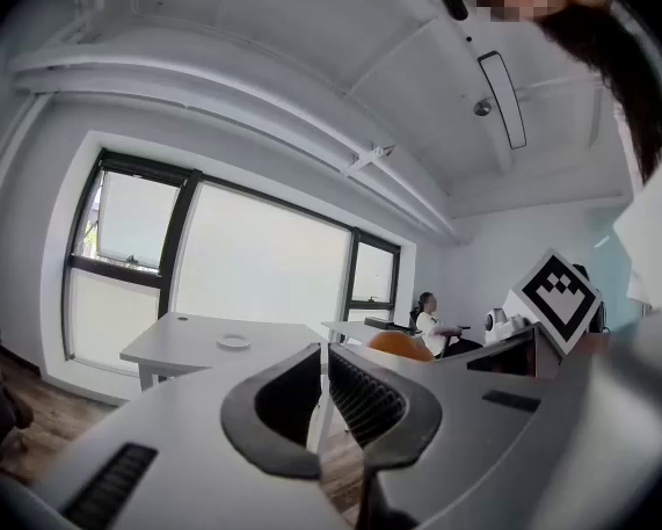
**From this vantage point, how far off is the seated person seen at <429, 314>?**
192 cm

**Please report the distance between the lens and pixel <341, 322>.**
157 cm

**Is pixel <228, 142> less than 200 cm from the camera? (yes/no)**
Yes

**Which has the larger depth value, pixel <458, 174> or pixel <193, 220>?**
Pixel <458, 174>

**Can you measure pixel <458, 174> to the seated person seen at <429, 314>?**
246 cm

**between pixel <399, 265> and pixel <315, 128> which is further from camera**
Pixel <399, 265>

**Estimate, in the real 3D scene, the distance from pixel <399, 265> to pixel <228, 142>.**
237 cm

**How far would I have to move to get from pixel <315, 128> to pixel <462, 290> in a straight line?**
295 cm

